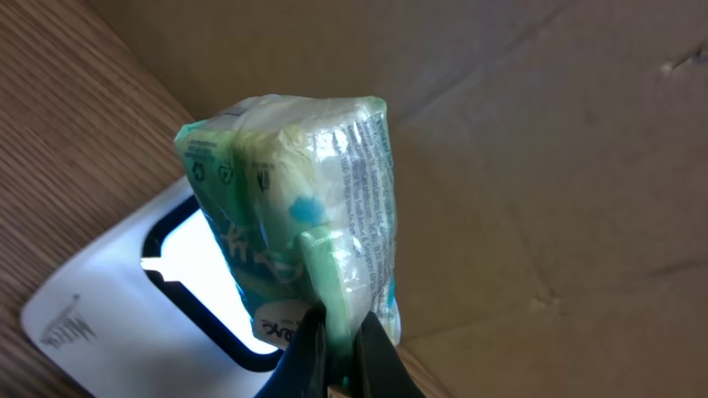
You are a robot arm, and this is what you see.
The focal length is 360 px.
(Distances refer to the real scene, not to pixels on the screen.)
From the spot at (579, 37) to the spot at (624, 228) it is 9.9cm.
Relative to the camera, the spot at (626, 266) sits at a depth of 19.0cm.
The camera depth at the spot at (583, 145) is 16.8cm.
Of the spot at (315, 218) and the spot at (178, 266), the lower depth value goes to the spot at (315, 218).
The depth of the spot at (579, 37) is 14.8cm.
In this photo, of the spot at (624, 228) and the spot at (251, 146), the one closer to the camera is the spot at (251, 146).
